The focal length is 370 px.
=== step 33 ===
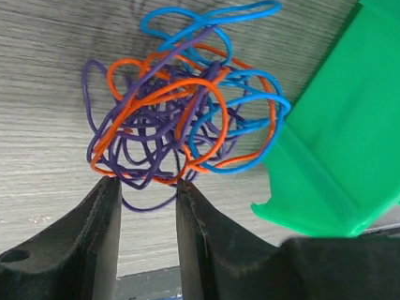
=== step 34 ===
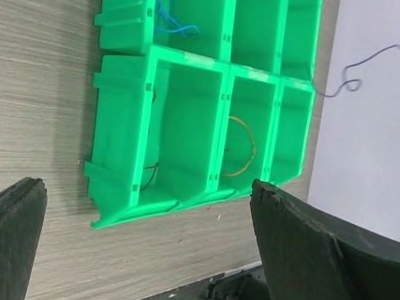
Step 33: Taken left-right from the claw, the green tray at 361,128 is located 10 cm to the right.
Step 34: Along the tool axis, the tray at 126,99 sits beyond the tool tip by 16 cm.
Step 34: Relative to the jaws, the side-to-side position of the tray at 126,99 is 2 cm to the left.
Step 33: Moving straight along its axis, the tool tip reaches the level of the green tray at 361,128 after 4 cm.
